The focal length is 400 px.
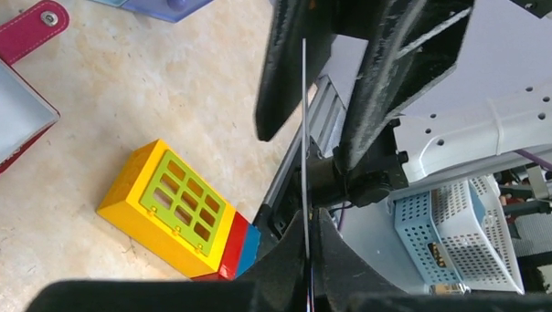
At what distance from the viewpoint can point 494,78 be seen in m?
0.655

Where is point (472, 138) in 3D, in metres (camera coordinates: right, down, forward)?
(0.207, -0.019, 0.398)

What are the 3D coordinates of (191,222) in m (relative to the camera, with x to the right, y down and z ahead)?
(-0.065, 0.052, 0.312)

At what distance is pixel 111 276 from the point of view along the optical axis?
0.281 metres

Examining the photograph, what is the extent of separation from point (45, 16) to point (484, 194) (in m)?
1.053

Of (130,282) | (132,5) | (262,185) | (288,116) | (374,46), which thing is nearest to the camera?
(130,282)

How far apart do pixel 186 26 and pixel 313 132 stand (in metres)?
0.270

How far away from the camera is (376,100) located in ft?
0.384

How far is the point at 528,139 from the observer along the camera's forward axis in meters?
0.382

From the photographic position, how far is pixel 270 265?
9.2 centimetres

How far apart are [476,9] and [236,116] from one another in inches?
17.35

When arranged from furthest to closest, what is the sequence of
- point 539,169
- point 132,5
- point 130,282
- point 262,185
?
point 539,169 → point 262,185 → point 132,5 → point 130,282

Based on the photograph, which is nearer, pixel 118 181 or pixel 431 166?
pixel 118 181

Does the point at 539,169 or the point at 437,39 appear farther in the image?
the point at 539,169

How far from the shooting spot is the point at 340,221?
0.602 meters

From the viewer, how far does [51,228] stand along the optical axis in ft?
0.850

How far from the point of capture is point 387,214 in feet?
2.644

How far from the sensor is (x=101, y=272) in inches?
10.88

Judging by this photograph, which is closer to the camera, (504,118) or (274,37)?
(274,37)

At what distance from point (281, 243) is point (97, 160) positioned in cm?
23.6

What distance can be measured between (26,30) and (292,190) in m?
0.319

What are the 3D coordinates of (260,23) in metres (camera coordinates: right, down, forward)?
(-0.021, -0.200, 0.605)

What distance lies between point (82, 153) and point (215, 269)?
131mm
